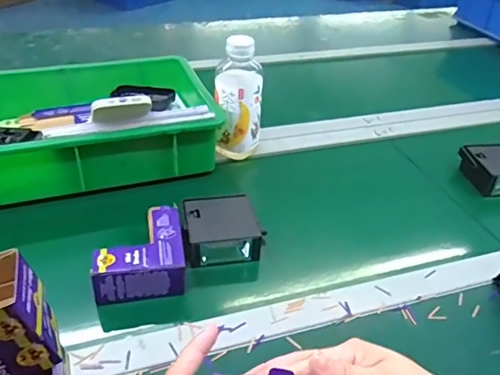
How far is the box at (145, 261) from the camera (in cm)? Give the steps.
Edges: (150, 207), (150, 299)
Actual size ≈ 10.6 cm
Size in pixels = 299 − 207 = 92 px
Focal length ≈ 480 px
Distance = focal length × actual size ÷ size in pixels = 480 × 10.6 ÷ 92 = 55.3 cm
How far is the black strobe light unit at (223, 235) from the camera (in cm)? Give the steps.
Edges: (183, 231), (265, 232)
Actual size ≈ 10.4 cm
Size in pixels = √((265 − 183)² + (232 − 231)²) = 82 px
Distance = focal length × actual size ÷ size in pixels = 480 × 10.4 ÷ 82 = 60.9 cm
